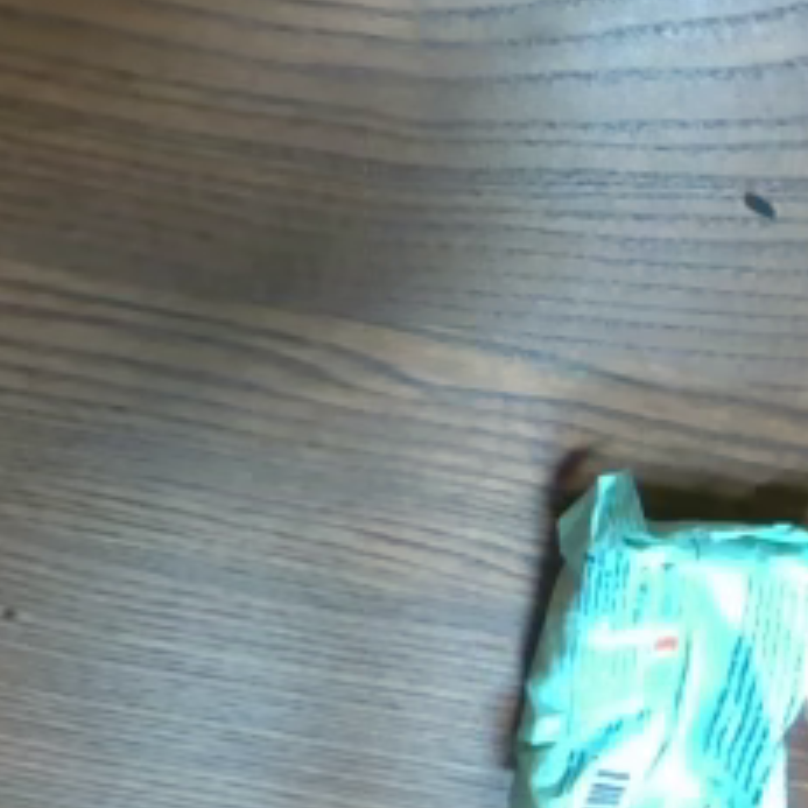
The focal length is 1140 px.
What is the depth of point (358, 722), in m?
0.31
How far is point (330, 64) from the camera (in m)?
0.27
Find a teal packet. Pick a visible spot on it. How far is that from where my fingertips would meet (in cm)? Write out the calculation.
Where the fingertips would meet: at (357, 658), depth ≈ 9.5 cm
Teal packet: at (694, 603), depth ≈ 26.8 cm
Forward = object depth - fingertip depth = 26.8 - 9.5 = 17.3 cm
Right of the fingertips ≈ 7.8 cm
Down from the fingertips ≈ 4.8 cm
Total distance = sqrt(forward^2 + right^2 + down^2) = sqrt(17.3^2 + 7.8^2 + 4.8^2) = 19.6 cm
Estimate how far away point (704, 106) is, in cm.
26.8
